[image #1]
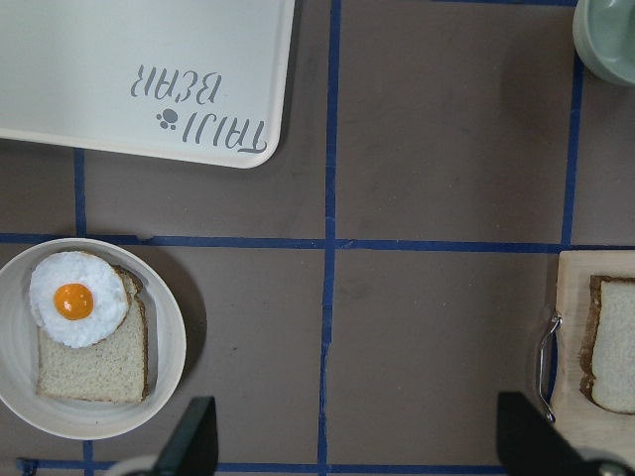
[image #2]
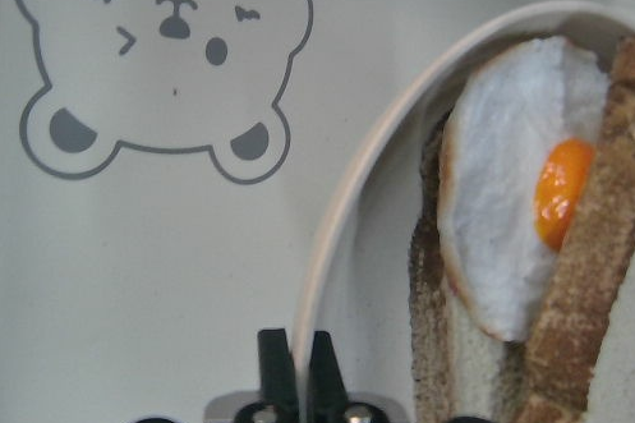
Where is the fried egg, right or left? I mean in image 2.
right
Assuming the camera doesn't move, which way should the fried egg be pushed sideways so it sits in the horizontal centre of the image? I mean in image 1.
right
